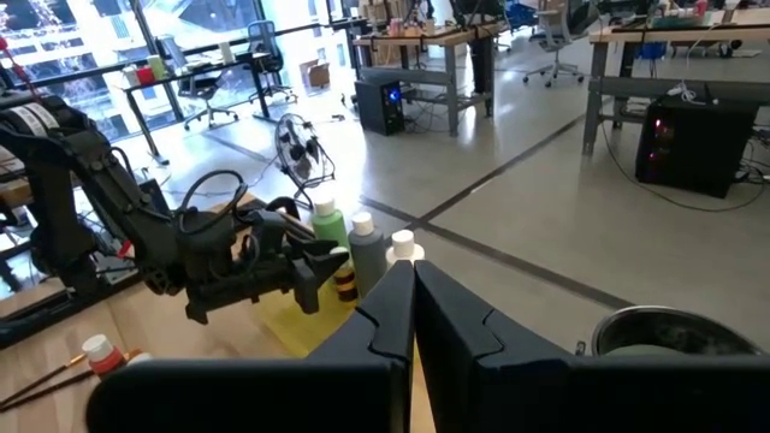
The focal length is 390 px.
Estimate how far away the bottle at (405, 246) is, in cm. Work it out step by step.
True size ≈ 3.8 cm
Endpoints: (388, 250), (417, 244)
Size in the image = √((417 − 388)² + (250 − 244)²) = 30 px
Depth = focal length × true size / size in the image = 390 × 3.8 / 30 = 49.4 cm
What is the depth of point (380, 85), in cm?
355.9
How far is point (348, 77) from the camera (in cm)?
530.9
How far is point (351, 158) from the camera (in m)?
3.399
